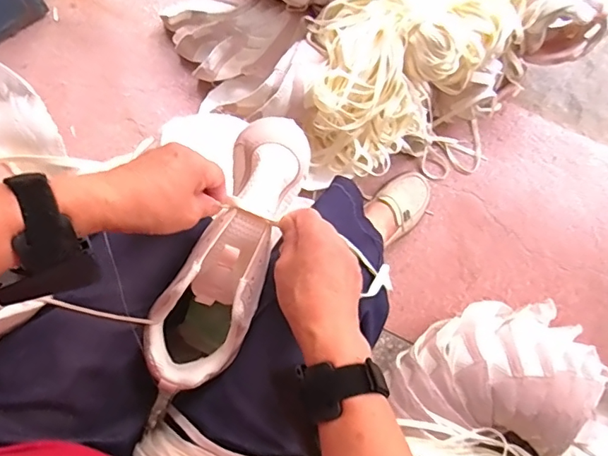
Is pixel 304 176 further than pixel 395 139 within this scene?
No

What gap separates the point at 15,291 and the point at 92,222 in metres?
0.080

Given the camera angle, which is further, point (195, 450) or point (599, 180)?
point (599, 180)

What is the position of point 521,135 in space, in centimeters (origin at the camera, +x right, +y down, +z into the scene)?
(40.9, -17.4, 98.7)

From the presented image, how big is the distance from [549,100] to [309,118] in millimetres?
520

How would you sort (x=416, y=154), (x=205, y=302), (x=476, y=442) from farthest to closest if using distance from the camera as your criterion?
1. (x=416, y=154)
2. (x=476, y=442)
3. (x=205, y=302)

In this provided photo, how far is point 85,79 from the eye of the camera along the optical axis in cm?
90.2

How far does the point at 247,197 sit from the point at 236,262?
6.0 centimetres

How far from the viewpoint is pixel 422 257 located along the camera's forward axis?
3.005 feet

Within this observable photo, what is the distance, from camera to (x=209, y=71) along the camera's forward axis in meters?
0.877

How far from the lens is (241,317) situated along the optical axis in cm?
41.1

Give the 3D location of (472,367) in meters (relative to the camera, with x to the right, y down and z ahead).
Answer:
(0.240, 0.201, 0.735)

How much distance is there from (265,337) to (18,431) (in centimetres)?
21.1

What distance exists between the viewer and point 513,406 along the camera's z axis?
2.392ft

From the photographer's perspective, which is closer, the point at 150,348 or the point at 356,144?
the point at 150,348

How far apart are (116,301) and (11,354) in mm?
91

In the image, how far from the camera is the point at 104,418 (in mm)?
407

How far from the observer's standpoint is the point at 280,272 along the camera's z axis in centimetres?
38.5

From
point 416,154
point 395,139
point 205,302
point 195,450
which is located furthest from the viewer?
point 416,154

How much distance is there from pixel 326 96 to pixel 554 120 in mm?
517

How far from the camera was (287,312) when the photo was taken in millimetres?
368

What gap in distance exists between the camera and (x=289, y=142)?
43.1cm

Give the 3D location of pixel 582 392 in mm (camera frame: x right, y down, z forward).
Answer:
(394, 235, 742)
